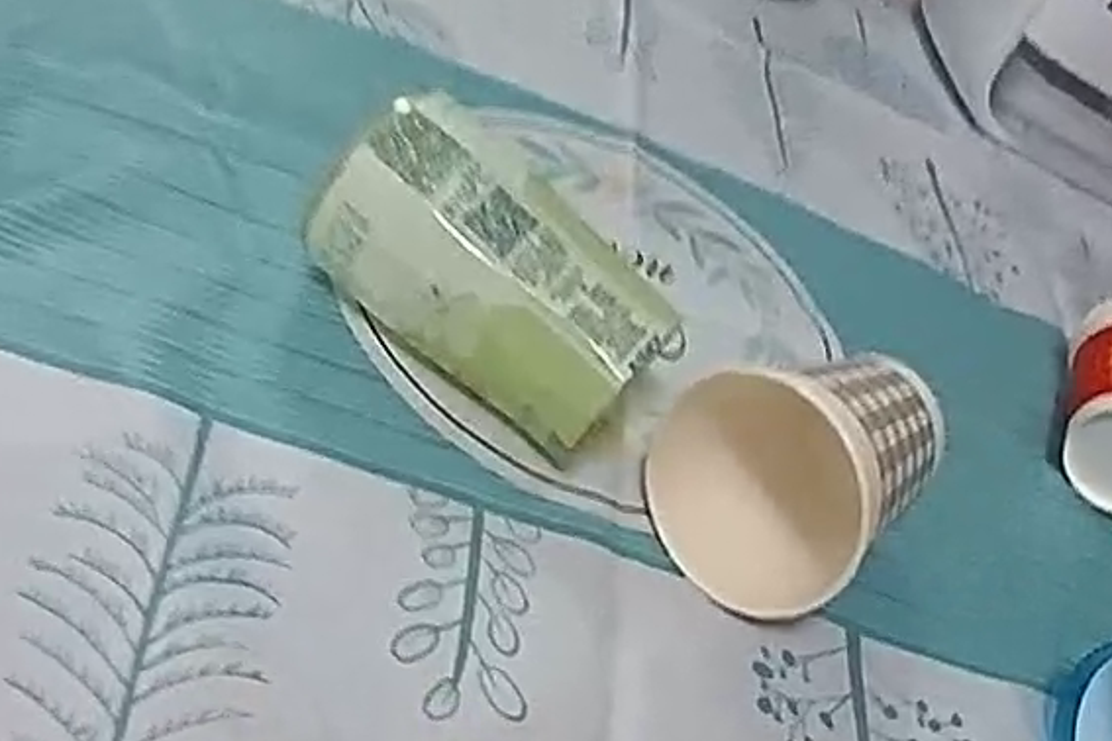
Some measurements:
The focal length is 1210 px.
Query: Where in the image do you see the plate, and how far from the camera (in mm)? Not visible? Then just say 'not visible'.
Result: <710, 273>, 589 millimeters
